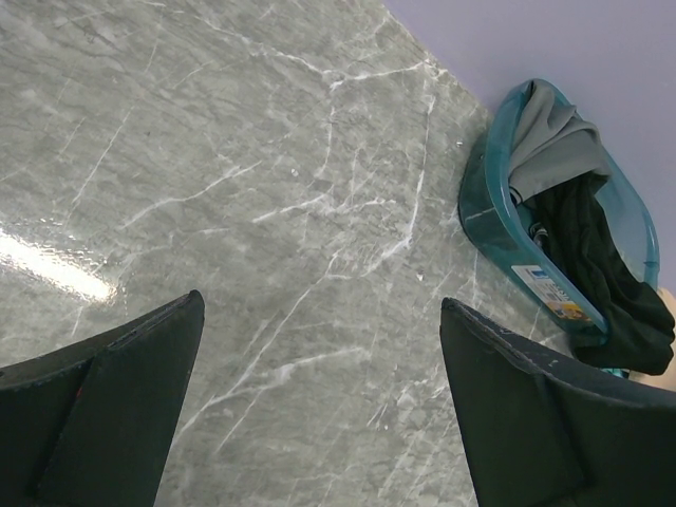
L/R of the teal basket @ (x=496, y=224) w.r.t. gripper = right
